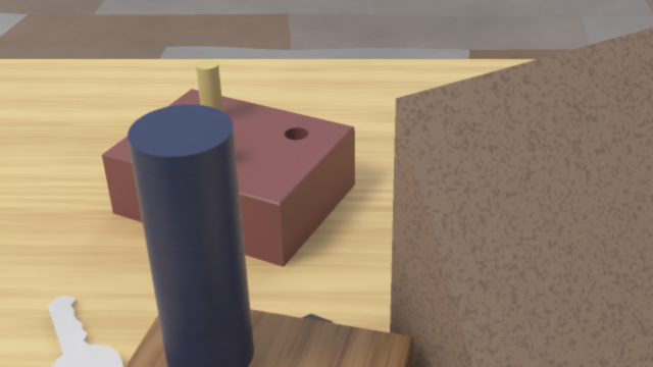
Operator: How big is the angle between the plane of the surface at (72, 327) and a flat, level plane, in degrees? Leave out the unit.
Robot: 0
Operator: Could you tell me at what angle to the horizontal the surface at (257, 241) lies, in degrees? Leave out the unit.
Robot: 90
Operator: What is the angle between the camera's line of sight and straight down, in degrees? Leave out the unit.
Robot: 56
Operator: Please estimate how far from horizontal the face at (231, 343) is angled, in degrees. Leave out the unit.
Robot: 90
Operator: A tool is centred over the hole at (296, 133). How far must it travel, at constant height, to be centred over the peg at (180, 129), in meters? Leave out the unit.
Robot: 0.107
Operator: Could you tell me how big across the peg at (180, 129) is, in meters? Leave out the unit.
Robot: 0.022
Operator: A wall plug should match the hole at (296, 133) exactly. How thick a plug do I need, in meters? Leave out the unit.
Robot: 0.009
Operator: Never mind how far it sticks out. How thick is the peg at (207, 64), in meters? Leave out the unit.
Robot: 0.008
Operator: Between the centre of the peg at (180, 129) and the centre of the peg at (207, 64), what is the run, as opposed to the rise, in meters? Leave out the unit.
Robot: 0.118
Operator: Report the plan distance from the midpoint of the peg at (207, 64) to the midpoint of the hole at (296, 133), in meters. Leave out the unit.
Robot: 0.033
